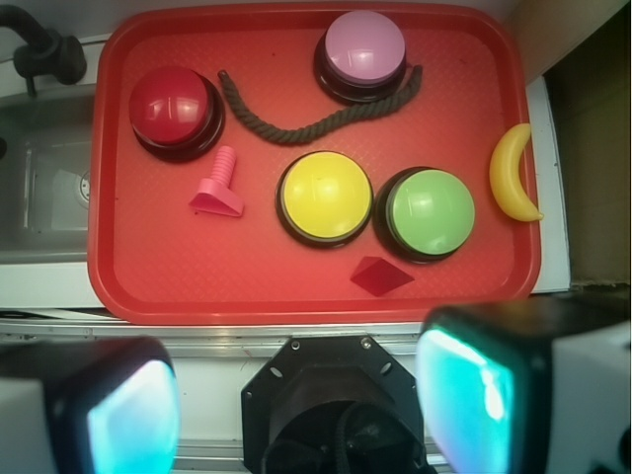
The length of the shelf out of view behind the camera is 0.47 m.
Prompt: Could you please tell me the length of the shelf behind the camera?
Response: The shelf behind the camera is 0.47 m long.

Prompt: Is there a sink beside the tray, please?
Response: Yes, there is.

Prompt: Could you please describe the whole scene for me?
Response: A red tray holds several round dome-topped buttons in different colours, along with a dark rope, a banana and a few small pink and red pieces. A grey sink with a dark tap is to the left, and parts of the gripper show at the bottom with a bluish-green glow.

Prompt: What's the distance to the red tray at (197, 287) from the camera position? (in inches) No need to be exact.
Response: 11 in

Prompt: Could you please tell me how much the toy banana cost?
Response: Sorry, the photo can't tell me.

